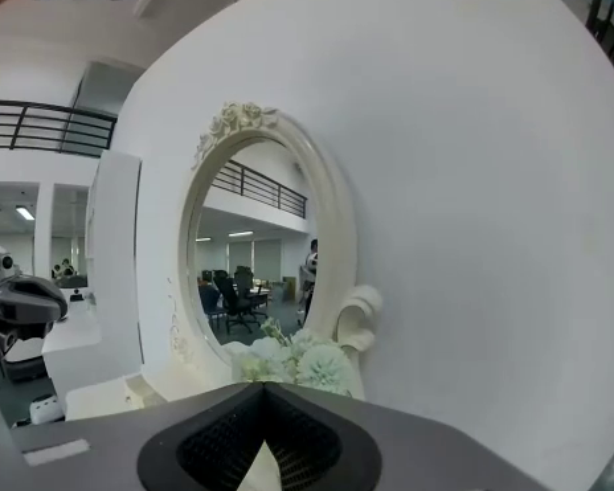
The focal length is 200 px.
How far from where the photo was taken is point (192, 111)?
1.956 ft

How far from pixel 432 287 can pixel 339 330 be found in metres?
0.14

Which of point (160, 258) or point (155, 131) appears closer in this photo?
point (160, 258)

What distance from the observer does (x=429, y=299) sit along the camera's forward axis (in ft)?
0.80

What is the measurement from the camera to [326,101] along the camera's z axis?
0.34m

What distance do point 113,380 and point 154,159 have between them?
3.417 feet

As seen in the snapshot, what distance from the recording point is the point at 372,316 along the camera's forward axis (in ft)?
0.88

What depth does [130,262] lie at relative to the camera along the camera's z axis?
2.930 feet

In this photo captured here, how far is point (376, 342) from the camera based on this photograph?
264 millimetres

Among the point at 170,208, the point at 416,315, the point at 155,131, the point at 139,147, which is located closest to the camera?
the point at 416,315

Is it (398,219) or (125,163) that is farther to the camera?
(125,163)

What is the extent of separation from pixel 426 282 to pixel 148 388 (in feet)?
2.46

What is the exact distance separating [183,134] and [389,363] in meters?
0.90

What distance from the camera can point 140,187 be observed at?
914mm

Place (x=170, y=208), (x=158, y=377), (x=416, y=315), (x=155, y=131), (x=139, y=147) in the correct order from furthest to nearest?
(x=139, y=147) → (x=155, y=131) → (x=170, y=208) → (x=158, y=377) → (x=416, y=315)

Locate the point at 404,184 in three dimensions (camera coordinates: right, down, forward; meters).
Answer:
(0.135, -0.086, 0.273)

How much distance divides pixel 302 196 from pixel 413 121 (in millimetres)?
212

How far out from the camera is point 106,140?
2.10 m

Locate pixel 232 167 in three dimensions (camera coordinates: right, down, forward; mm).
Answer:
(-175, -196, 459)

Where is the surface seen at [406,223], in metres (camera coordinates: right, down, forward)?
(0.135, -0.032, 0.268)

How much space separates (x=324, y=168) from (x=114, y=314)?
1.31 meters

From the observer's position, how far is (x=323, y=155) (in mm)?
321

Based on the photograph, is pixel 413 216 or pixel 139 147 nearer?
pixel 413 216
